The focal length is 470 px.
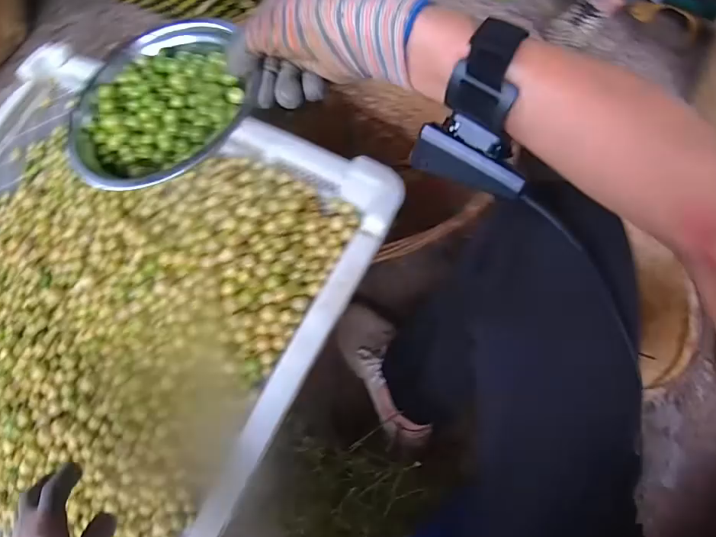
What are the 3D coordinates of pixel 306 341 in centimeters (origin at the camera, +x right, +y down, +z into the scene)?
(-4.6, 6.4, 41.1)

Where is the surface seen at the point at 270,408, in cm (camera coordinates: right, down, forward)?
(-7.6, 11.8, 38.7)

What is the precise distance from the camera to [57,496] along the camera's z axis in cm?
26.2

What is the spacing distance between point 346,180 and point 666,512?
2.730 ft

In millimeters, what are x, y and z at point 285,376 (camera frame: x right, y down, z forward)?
(-63, 93, 399)

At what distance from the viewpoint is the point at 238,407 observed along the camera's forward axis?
407 millimetres

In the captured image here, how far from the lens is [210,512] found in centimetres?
35.5

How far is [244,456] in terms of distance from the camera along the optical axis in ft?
1.224

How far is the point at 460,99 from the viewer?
0.229 metres

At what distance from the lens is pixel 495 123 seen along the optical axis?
227mm

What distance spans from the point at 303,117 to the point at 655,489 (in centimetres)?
97.7

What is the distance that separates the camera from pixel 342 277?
43.1 cm

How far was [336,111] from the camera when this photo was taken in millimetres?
891

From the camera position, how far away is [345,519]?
0.530 m
